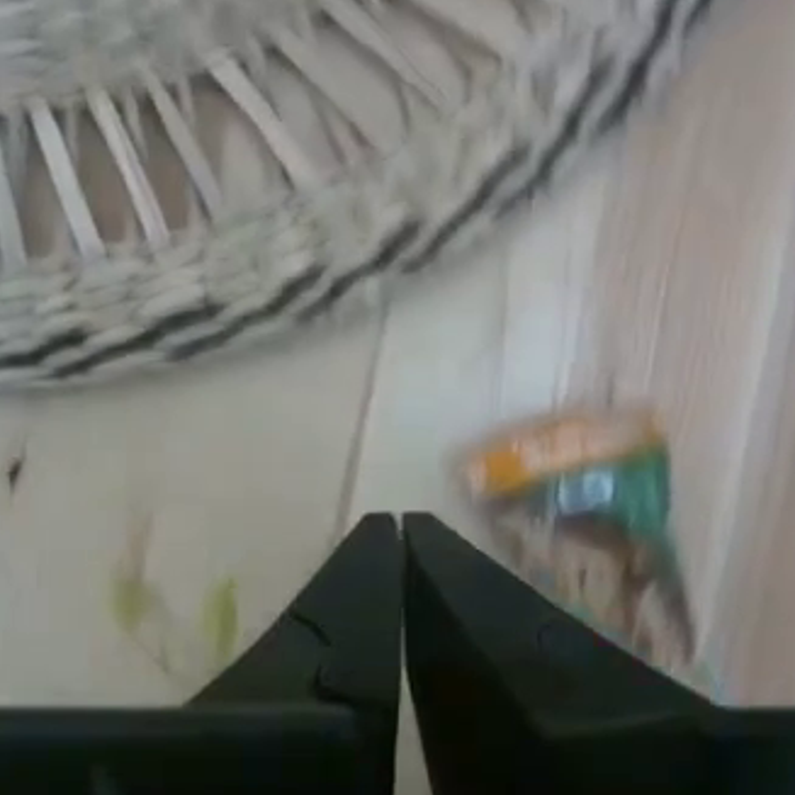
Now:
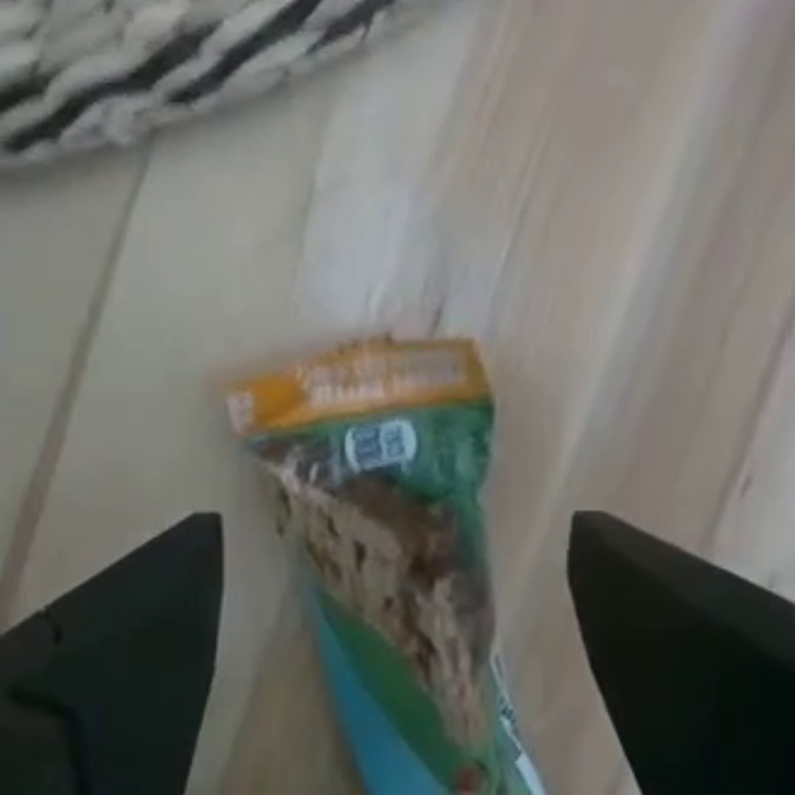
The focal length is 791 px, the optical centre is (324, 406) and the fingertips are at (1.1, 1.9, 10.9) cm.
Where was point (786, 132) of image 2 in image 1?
out of view
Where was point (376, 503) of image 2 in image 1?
[588, 536]
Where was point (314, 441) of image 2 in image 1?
[534, 495]
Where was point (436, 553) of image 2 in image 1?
[641, 567]
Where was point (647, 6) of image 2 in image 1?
[737, 140]
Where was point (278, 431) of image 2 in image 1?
[506, 491]
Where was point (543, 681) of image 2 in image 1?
[748, 668]
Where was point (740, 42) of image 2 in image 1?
out of view
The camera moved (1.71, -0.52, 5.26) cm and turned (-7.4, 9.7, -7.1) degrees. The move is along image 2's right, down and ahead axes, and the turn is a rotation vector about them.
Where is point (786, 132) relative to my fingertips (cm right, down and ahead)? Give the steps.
In image 1: out of view, so can't triangulate
Estimated depth ≈ 15.3 cm
Right of the camera ≈ 9.1 cm
Down from the camera ≈ -5.4 cm
Offset = (right, down, depth) − fingertips = (9.1, -5.4, 15.3) − (1.1, 1.9, 10.9) = (8.0, -7.3, 4.4) cm
Would closing now pinch that exact spot? no
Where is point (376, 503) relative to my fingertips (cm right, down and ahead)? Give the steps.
In image 1: (588, 536)
Lens distortion: small
Corrected for the turn = (588, 536) rotated by (7.4, -9.7, 7.1) degrees = (433, 452)
Parallax in x = 433 − 376 = 57 px
Pixels from centre = 433 − 324 = 109 px
Depth = (focal length × move right − pixels from centre × move ahead) / parallax = (791 × 1.71 − 109 × 5.26) / 57 = (1352.61 − 573.34) / 57 = 779.27 / 57 = 13.7 cm
Right of the camera = (x − centre x) × depth / focal length = (376 − 324) × 13.7 / 791 = 0.9 cm
Down from the camera = (y − centre y) × depth / focal length = (503 − 406) × 13.7 / 791 = 1.7 cm
Offset = (right, down, depth) − fingertips = (0.9, 1.7, 13.7) − (1.1, 1.9, 10.9) = (-0.2, -0.2, 2.8) cm
Would closing now pinch that exact spot? no
